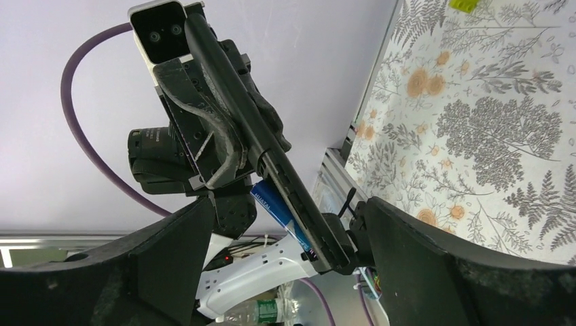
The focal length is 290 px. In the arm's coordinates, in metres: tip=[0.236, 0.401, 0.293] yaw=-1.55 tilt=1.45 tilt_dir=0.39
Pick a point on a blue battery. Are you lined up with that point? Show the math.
Blue battery: pixel (275, 204)
Spot straight below the gripper: (289, 202)
Gap right in the picture ≈ 0.001 m
Gap up in the picture ≈ -0.001 m
Picture right, in the arm's axes = (cos(yaw), sin(yaw)) = (cos(-1.55), sin(-1.55)) = (0.021, -1.000)
Picture up, in the arm's axes = (-sin(yaw), cos(yaw)) = (1.000, 0.021)
Move = gap right * picture right + gap up * picture up = 0.001 * (0.021, -1.000) + (-0.001) * (1.000, 0.021) = (-0.001, -0.001) m
Goal = tip + move = (0.236, 0.401) + (-0.001, -0.001) = (0.235, 0.400) m
Length of the move = sqrt((-0.001)^2 + (-0.001)^2) = 0.001 m
Lined up (within 0.02 m)? 0.001 < 0.02, so yes
